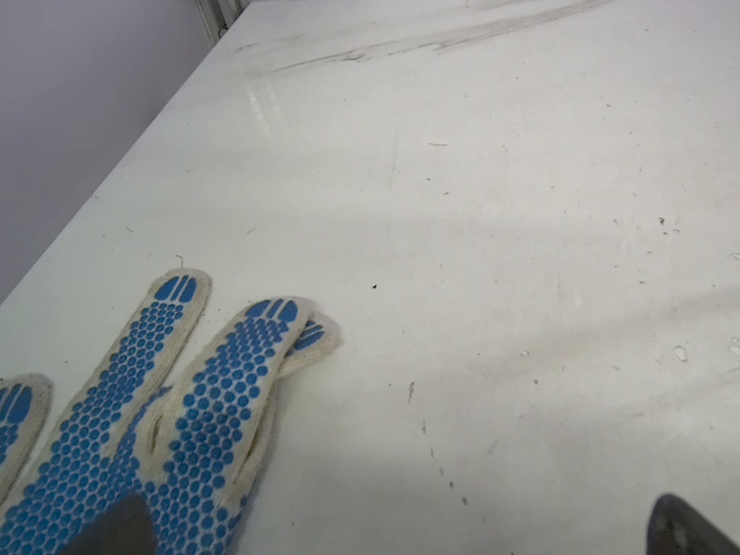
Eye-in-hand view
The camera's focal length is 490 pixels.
1. Is the blue-dotted glove near (x=75, y=466) within 5 cm of the gripper's line of approach? True or false?
False
2. How much more must the gripper move forward for its fingers to be level with the blue-dotted glove near (x=75, y=466)?
~6.0 cm
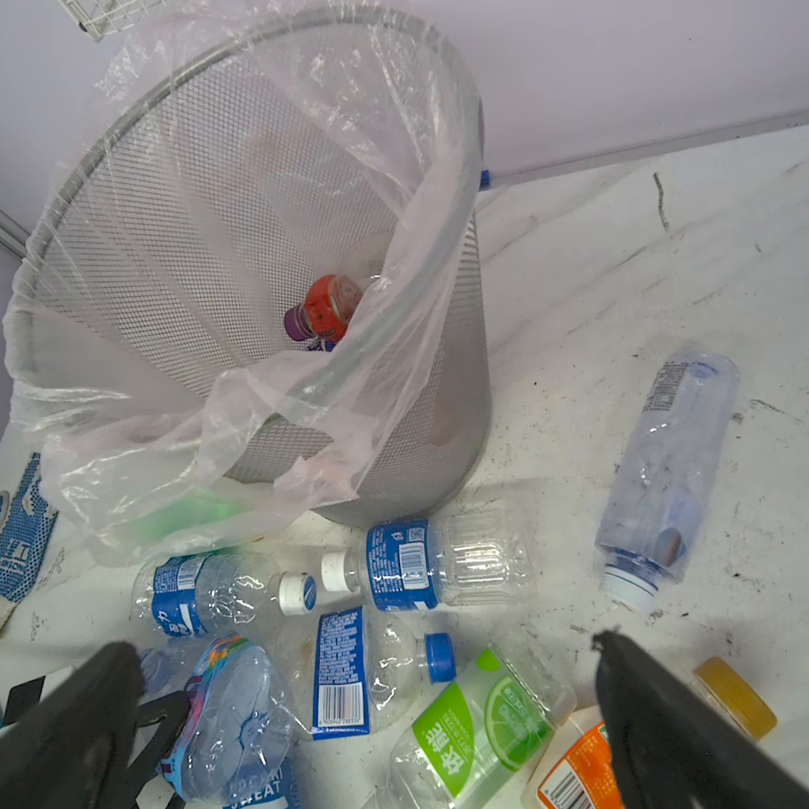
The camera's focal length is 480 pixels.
3. How much more must the gripper move forward for its fingers to be level with the crushed bottle near (x=237, y=714)?
~13.4 cm
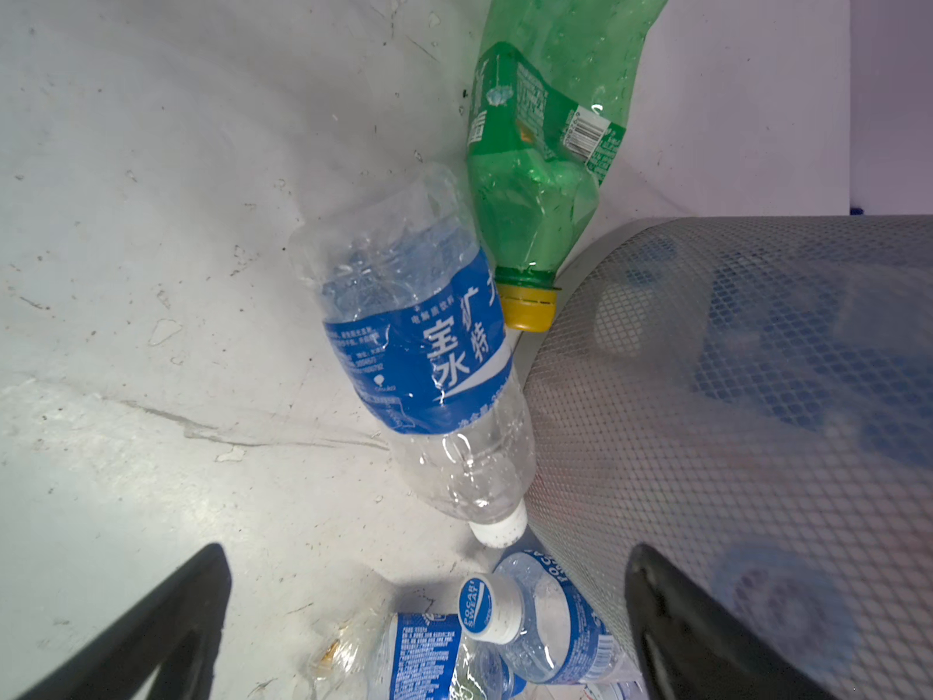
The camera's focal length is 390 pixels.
4. How much more must the gripper move forward for its fingers to be level with the blue-label bottle near (x=421, y=357)?
~4.5 cm
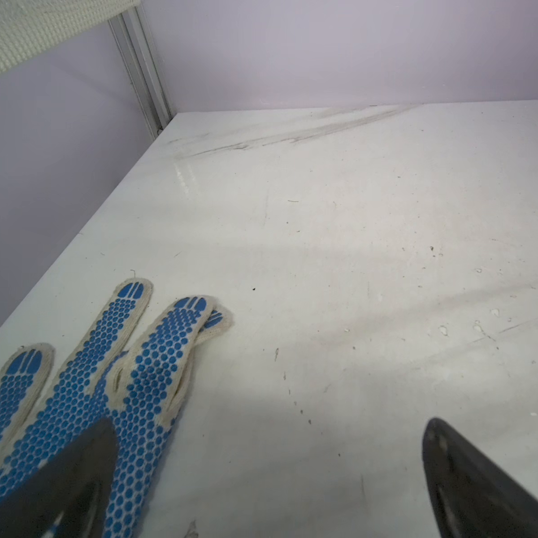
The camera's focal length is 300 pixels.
5. How much more must the gripper move forward for its fingers to be level with the blue-dotted knit glove near (x=74, y=396)?
~6.1 cm
